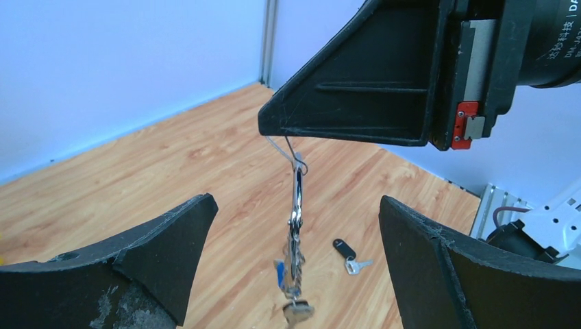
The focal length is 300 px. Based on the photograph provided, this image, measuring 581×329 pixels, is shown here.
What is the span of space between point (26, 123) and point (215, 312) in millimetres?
477

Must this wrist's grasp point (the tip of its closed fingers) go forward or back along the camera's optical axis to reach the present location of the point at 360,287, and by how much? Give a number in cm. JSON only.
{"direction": "forward", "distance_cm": 32.5}

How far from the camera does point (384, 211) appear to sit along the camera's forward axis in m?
0.14

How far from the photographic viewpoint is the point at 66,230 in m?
0.47

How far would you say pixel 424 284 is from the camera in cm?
9.8

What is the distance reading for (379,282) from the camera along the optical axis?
1.591 feet

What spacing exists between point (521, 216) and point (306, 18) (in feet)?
2.25

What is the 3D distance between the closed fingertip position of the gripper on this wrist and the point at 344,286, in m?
0.37

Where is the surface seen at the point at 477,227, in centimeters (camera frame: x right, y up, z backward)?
(37.8, -12.4, -61.2)

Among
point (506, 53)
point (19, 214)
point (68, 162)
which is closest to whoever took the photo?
point (506, 53)

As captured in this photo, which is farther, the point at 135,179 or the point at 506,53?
the point at 135,179

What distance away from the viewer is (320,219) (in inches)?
22.28

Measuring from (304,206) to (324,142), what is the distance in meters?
0.23

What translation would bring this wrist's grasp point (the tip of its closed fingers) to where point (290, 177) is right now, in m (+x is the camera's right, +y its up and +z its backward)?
(-0.011, -0.003, -0.493)

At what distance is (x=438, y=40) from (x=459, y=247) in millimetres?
78

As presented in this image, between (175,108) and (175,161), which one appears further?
(175,108)

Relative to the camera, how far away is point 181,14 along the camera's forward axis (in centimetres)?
65.5

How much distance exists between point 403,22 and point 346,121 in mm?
48

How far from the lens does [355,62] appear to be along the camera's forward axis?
13.1cm

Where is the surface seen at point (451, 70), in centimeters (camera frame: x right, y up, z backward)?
(5.9, 3.7, -11.2)

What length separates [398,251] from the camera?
121mm

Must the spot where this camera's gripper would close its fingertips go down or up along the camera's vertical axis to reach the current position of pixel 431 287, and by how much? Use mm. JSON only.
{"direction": "down", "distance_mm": 21}

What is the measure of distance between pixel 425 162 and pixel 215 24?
0.66 m

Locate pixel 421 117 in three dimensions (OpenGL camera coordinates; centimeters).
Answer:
(5.4, 2.2, -12.8)

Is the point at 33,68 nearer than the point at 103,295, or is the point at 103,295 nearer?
the point at 103,295

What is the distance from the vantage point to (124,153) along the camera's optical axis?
0.61 meters

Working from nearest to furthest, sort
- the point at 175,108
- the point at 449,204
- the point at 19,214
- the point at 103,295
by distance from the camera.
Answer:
1. the point at 103,295
2. the point at 19,214
3. the point at 449,204
4. the point at 175,108
